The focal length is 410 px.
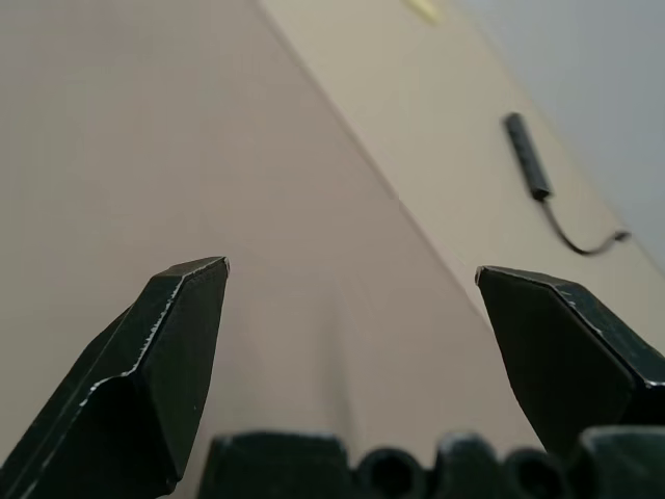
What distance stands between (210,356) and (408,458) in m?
0.047

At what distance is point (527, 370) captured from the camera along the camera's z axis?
8.0 cm

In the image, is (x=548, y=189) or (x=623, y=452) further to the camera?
(x=548, y=189)

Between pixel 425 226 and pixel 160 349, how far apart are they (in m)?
0.238

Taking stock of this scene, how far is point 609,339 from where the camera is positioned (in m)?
0.062

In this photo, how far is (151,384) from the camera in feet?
0.190

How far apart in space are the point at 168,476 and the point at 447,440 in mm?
45

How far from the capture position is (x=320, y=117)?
10.71 inches

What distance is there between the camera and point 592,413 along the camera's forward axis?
0.209 ft

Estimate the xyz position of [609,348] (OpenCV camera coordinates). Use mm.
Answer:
(43, 15, 61)

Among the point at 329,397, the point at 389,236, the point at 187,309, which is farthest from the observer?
the point at 389,236

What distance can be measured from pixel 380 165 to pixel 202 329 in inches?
8.76

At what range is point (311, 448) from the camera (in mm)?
56

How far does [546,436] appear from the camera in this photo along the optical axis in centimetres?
7.5

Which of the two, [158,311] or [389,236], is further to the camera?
[389,236]

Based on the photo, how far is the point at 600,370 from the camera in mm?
62

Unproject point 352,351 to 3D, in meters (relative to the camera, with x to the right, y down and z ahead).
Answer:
(0.013, 0.050, 0.194)

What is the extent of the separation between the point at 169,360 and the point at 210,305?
0.98 inches

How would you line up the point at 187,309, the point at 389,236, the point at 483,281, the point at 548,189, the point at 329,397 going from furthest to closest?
the point at 548,189 > the point at 389,236 > the point at 329,397 > the point at 483,281 > the point at 187,309

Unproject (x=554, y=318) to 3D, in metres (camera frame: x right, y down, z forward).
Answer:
(0.040, 0.013, 0.071)

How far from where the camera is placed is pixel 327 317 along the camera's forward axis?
197 millimetres

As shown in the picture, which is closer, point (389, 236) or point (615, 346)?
point (615, 346)
